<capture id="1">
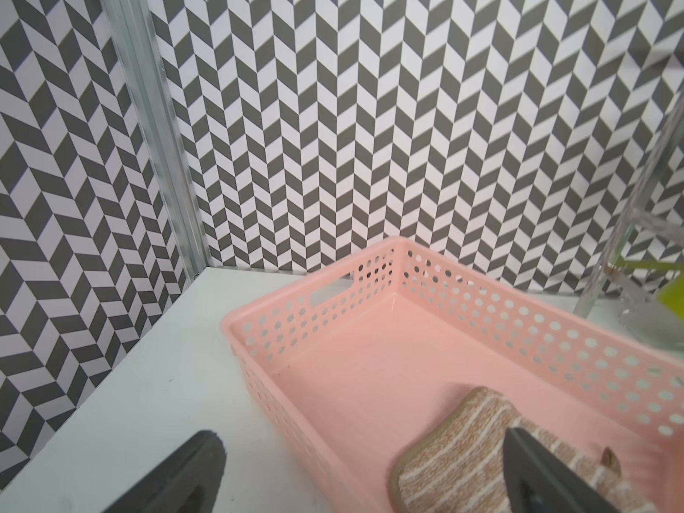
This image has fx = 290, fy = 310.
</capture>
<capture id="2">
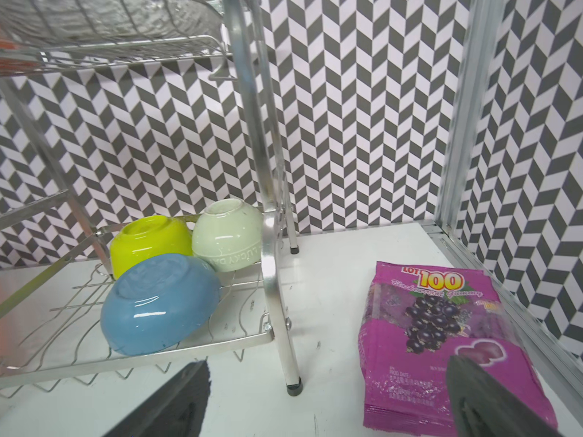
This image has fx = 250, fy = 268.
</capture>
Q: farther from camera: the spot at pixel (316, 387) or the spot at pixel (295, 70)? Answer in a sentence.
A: The spot at pixel (295, 70) is the more distant one.
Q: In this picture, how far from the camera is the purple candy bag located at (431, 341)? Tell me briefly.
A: Depth: 20.4 centimeters.
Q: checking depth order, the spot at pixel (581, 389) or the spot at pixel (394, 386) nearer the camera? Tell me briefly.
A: Looks like the spot at pixel (394, 386).
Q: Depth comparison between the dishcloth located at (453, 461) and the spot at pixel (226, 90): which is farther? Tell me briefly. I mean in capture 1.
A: Probably the spot at pixel (226, 90).
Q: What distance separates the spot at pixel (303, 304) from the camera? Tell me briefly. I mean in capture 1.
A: Roughly 30.6 centimeters.
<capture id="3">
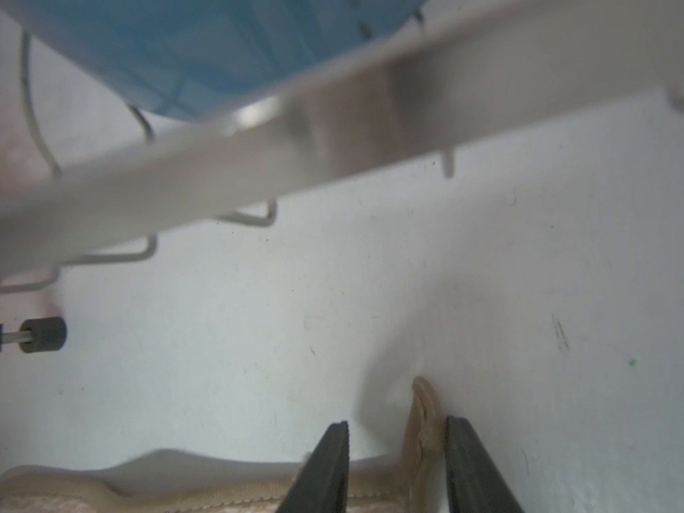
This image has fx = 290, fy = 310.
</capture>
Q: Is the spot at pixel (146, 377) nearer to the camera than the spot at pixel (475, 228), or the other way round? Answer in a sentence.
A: The closer one is the spot at pixel (475, 228).
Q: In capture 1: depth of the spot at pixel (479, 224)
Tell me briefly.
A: Estimated at 43.7 centimeters.
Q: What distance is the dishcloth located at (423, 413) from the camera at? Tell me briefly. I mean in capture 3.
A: About 9.5 centimeters.
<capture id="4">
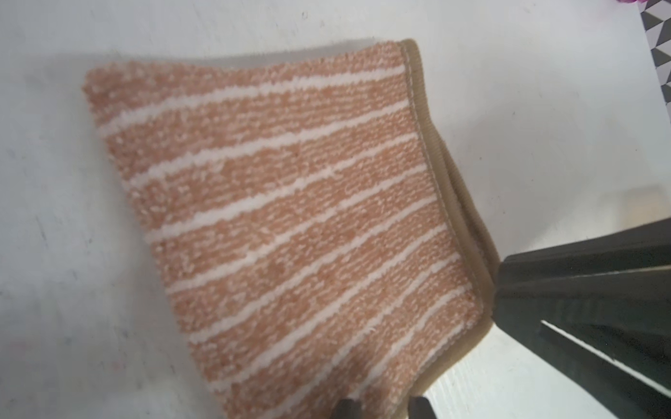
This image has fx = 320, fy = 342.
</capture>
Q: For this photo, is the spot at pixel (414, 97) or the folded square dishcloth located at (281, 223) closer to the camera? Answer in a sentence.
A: The closer one is the folded square dishcloth located at (281, 223).
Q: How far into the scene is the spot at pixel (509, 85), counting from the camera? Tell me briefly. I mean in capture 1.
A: Roughly 35.6 centimeters from the viewpoint.
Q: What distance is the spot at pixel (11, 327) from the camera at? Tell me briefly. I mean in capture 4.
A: 8.7 centimeters from the camera.
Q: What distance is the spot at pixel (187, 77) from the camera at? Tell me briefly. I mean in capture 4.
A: Roughly 9.8 centimeters.
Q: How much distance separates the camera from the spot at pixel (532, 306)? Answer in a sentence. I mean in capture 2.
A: The spot at pixel (532, 306) sits about 32.5 centimeters away.
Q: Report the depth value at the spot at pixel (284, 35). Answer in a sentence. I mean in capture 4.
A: It's roughly 14.1 centimeters from the lens.
